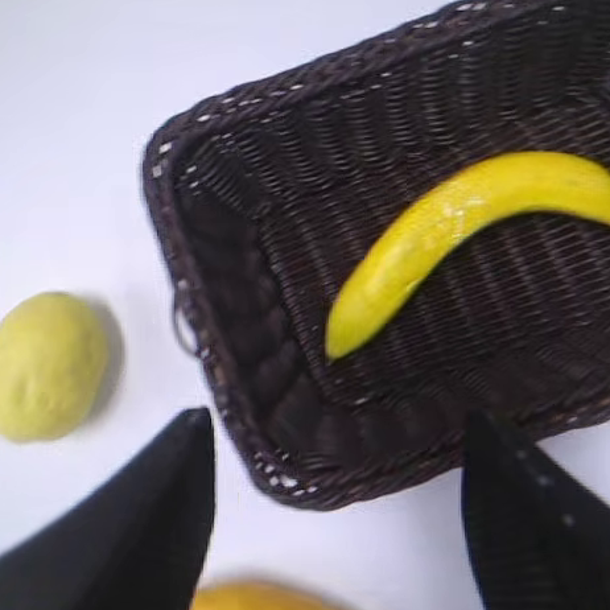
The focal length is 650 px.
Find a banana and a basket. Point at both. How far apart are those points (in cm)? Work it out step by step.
Banana: pixel (511, 184), depth ≈ 35.5 cm
Basket: pixel (561, 322), depth ≈ 38.5 cm
Offset in the image plane ≈ 8.6 cm
Depth offset = 38.5 - 35.5 = 3.0 cm
Distance = √(offset in the image plane² + depth offset²) = √(8.6² + 3.0²) = 9.1 cm
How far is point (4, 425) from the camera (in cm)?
36.3
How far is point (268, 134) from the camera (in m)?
0.343
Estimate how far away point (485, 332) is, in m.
0.388
